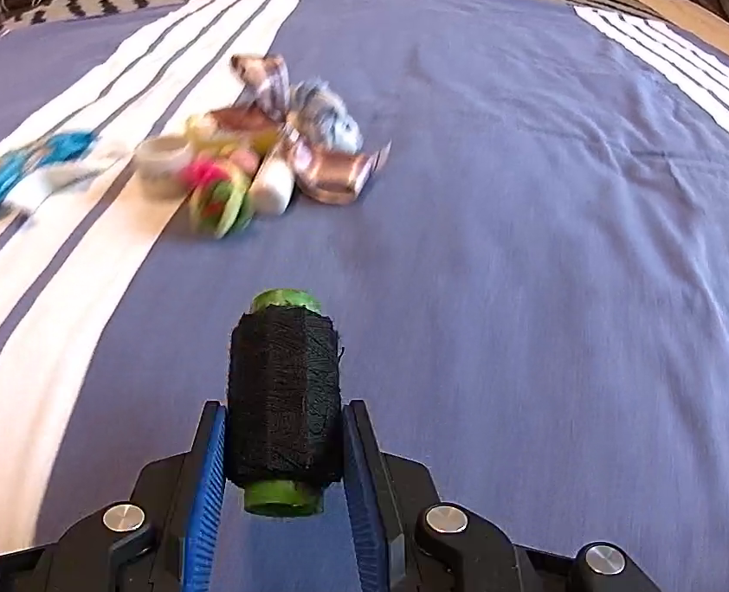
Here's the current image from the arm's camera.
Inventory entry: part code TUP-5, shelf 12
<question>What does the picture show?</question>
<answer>A gripper is holding a black thread spool with green ends above a striped blue cloth, with a colorful pile of small items behind it.</answer>
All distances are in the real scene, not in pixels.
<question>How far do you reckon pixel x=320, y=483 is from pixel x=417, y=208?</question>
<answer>16.6 cm</answer>
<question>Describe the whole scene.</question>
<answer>A gripper with blue-lined jaws holds a spool of black thread over a blue cloth with white stripes. Farther back is a blurry pile of colorful items, including what look like ribbons and small rolls. Another blue and white item lies at the left edge.</answer>
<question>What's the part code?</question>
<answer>TUP-5</answer>
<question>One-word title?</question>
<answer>Thread</answer>
